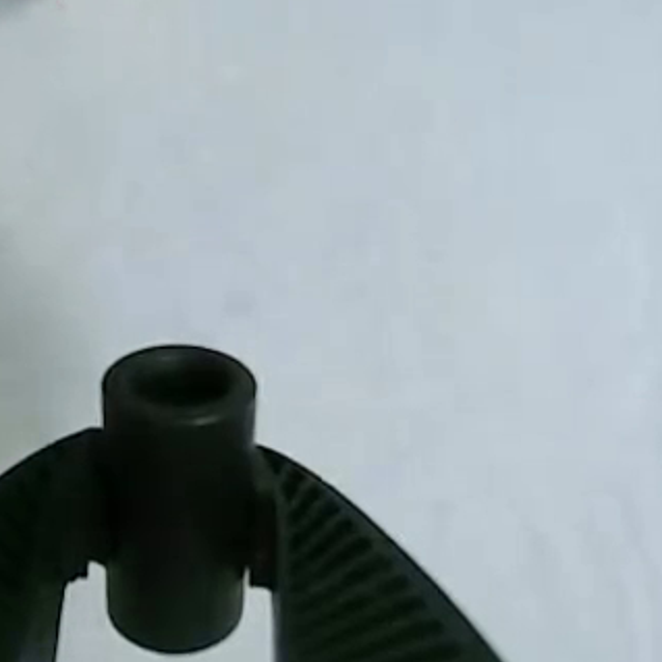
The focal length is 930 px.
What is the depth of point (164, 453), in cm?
11.8
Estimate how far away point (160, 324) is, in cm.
19.9
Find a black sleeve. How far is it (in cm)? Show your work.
Pixel: (179, 530)
Edges: (181, 652), (184, 345)
Apparent size = sqrt((184 - 181)^2 + (652 - 345)^2) = 307 px
Physical size ≈ 4.4 cm
Distance from the camera = focal length * physical size / apparent size = 930 * 4.4 / 307 = 13.3 cm
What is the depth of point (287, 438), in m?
0.20
